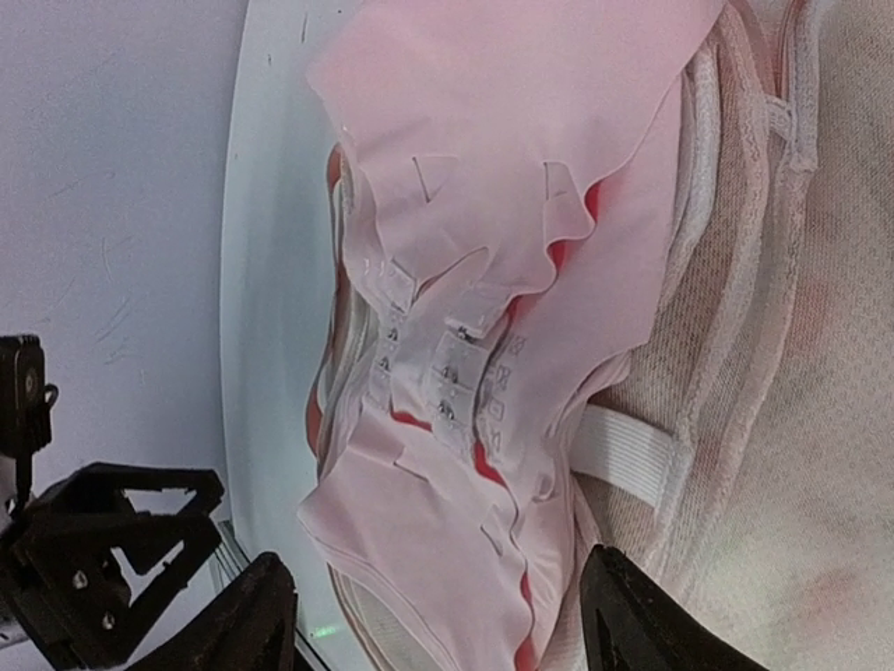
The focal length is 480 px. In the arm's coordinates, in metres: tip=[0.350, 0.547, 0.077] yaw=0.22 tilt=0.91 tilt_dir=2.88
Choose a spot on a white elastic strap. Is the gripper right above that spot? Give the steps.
White elastic strap: pixel (619, 450)
Where the gripper would land: (538, 527)
Gap right in the picture ≈ 0.010 m
Gap up in the picture ≈ 0.018 m
Picture right, in the arm's axes = (cos(yaw), sin(yaw)) = (cos(0.22), sin(0.22)) = (0.976, 0.218)
Picture up, in the arm's axes = (-sin(yaw), cos(yaw)) = (-0.218, 0.976)
Move = gap right × picture right + gap up × picture up = 0.010 × (0.976, 0.218) + 0.018 × (-0.218, 0.976) = (0.006, 0.020) m
Goal = tip + move = (0.350, 0.547) + (0.006, 0.020) = (0.356, 0.567) m
Distance to move = √(0.006² + 0.020²) = 0.021 m
Lined up (within 0.02 m)? 0.021 ≥ 0.02, so no
